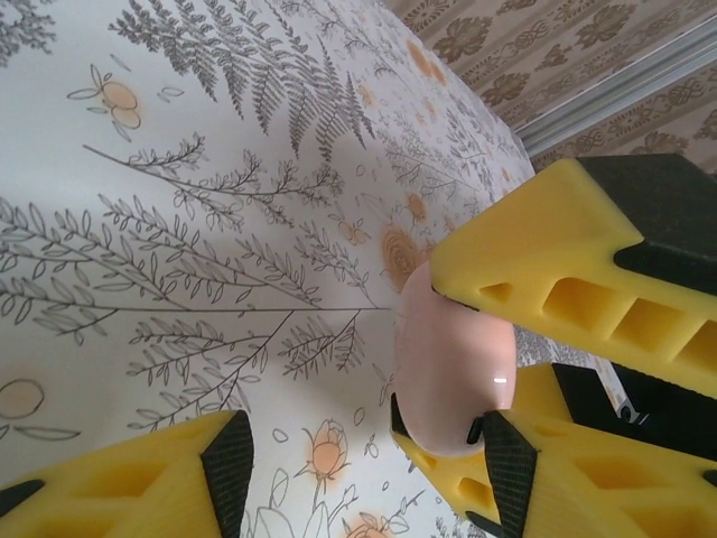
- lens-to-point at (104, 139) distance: 0.13 m
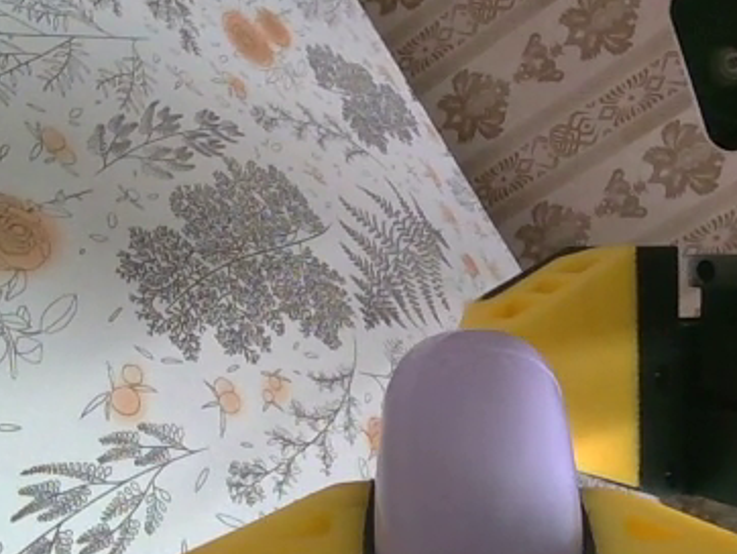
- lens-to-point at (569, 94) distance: 0.68 m
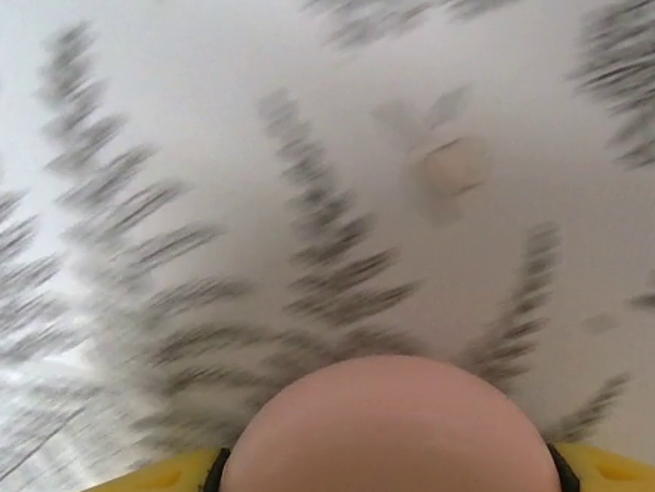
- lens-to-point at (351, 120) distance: 0.08 m
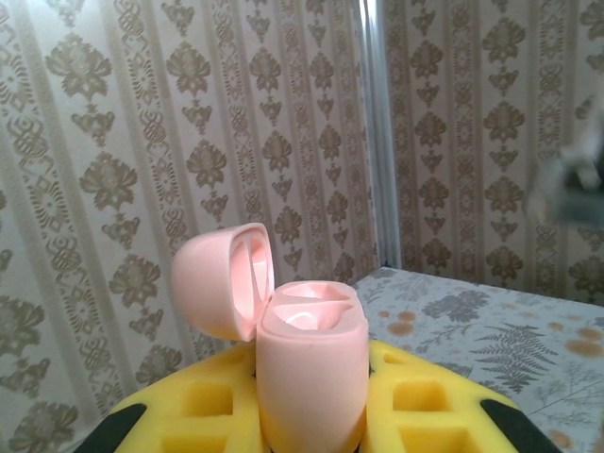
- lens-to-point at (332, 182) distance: 0.76 m
